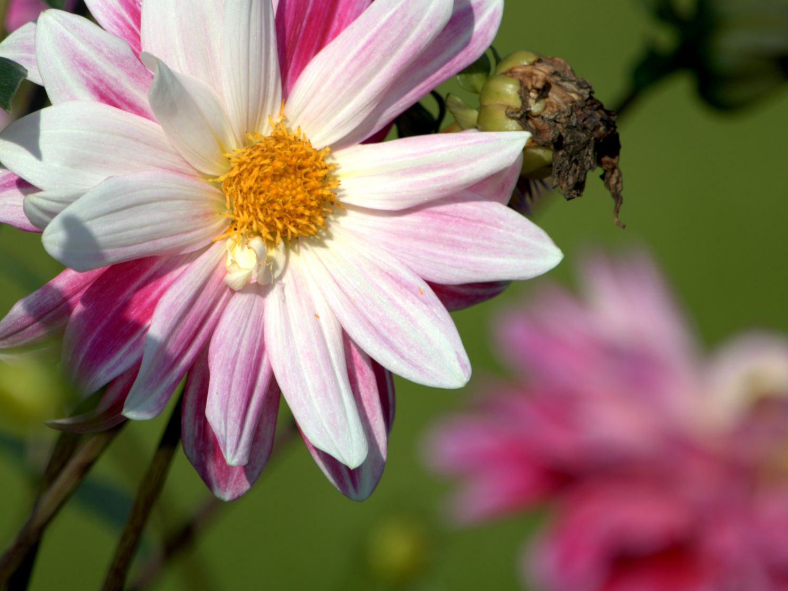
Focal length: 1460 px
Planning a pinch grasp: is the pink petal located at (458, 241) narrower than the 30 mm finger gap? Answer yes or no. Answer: yes
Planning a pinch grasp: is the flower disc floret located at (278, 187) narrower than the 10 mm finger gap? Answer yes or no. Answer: no
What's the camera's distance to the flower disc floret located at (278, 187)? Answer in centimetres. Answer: 26.7 cm
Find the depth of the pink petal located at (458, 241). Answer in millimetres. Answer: 249 mm
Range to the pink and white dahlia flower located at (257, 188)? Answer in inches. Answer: 10.4 in
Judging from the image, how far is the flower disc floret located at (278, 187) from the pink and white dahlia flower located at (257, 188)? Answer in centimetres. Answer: 0.5 cm
